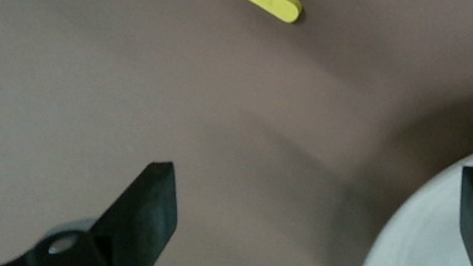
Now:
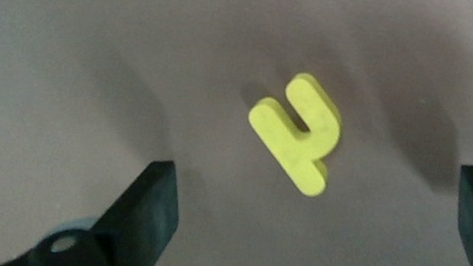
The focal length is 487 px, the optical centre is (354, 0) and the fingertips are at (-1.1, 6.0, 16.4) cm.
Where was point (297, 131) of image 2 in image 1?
out of view
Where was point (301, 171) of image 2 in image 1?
[277, 6]
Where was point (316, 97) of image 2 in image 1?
out of view
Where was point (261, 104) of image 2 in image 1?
out of view
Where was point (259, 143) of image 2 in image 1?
out of view
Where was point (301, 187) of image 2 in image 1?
[282, 17]
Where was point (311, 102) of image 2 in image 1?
out of view
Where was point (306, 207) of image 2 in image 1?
[291, 34]
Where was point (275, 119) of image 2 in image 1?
out of view
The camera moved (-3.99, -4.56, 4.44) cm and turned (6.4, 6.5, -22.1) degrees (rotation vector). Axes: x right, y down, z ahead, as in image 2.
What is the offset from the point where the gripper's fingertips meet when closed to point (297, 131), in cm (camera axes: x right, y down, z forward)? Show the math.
Same point in image 1: out of view, so can't triangulate
Depth ≈ 15.3 cm
Right of the camera = (x − centre x) × depth / focal length = (297 − 354) × 15.3 / 487 = -1.8 cm
Down from the camera = (y − centre y) × depth / focal length = (131 − 0) × 15.3 / 487 = 4.1 cm
From the fingertips = (right, down, depth) − fingertips = (-1.8, 4.1, 15.3) − (-1.1, 6.0, 16.4) = (-0.7, -1.9, -1.1) cm
Would the fingertips close on that exact spot? no
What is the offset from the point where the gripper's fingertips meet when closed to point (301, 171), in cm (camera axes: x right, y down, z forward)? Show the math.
Same point in image 1: (277, 6)
Lens distortion: small
Corrected for the turn = (277, 6) rotated by (-6.4, -6.5, 22.1) degrees = (213, 19)
Parallax in y = 19 − 171 = -152 px
Pixels from centre = 19 − 0 = 19 px
Depth = (focal length × move down − pixels from centre × move ahead) / parallax = (487 × (-4.56) − 19 × 4.44) / (-152) = (-2220.72 − 84.36) / (-152) = -2305.08 / (-152) = 15.2 cm
Right of the camera = (x − centre x) × depth / focal length = (301 − 354) × 15.2 / 487 = -1.7 cm
Down from the camera = (y − centre y) × depth / focal length = (171 − 0) × 15.2 / 487 = 5.3 cm
From the fingertips = (right, down, depth) − fingertips = (-1.7, 5.3, 15.2) − (-1.1, 6.0, 16.4) = (-0.6, -0.7, -1.2) cm
Would the fingertips close on that exact spot? yes
